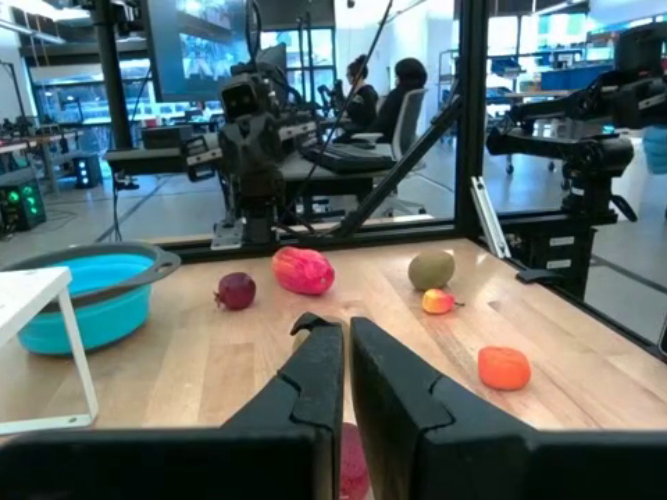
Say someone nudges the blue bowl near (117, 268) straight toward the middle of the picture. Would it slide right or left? right
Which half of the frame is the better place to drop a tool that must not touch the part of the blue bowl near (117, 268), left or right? right
